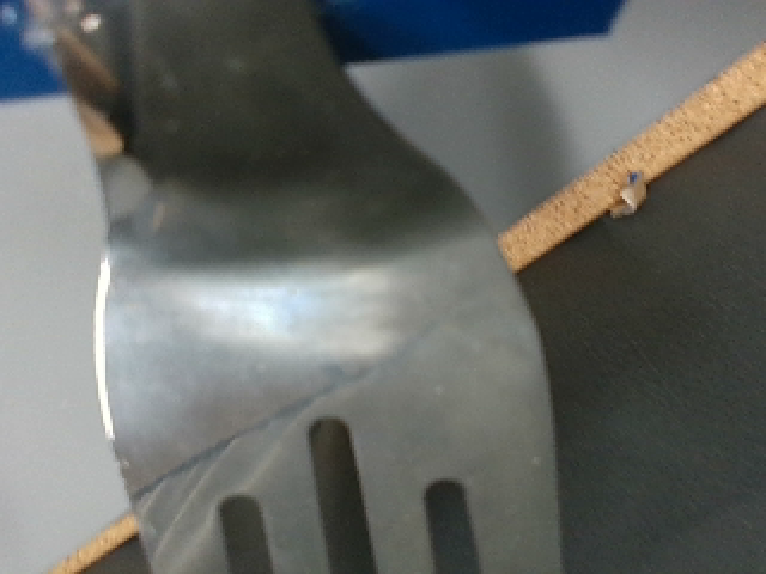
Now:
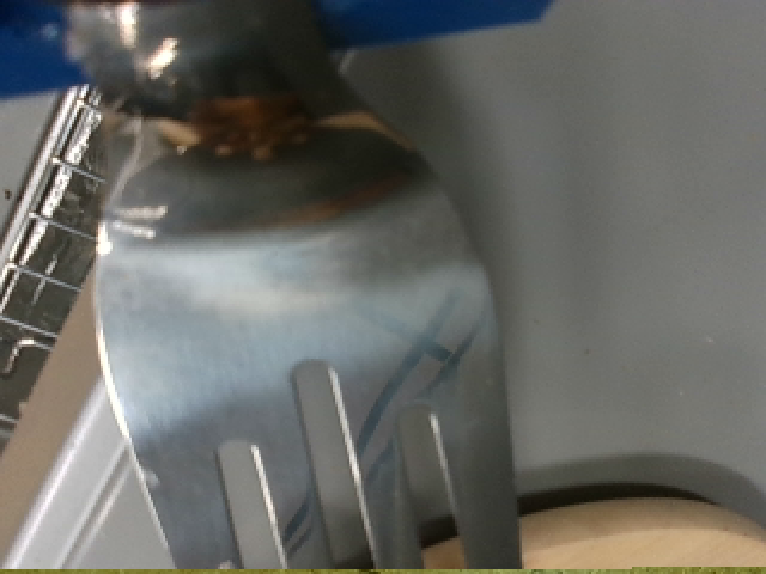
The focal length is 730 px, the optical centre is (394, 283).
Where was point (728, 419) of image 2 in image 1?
out of view
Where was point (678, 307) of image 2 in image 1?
out of view
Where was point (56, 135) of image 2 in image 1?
out of view
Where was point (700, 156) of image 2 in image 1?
out of view
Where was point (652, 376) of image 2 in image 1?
out of view
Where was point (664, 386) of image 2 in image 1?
out of view
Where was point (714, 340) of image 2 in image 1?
out of view
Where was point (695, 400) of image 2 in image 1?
out of view
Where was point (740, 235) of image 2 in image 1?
out of view
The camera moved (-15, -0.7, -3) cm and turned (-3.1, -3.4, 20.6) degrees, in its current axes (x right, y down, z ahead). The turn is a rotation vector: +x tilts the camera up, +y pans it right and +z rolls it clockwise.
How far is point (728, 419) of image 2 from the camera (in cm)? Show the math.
In image 1: out of view, so can't triangulate
Depth ≈ 15.0 cm
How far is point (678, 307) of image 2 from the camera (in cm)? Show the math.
In image 1: out of view, so can't triangulate
Depth ≈ 13.3 cm
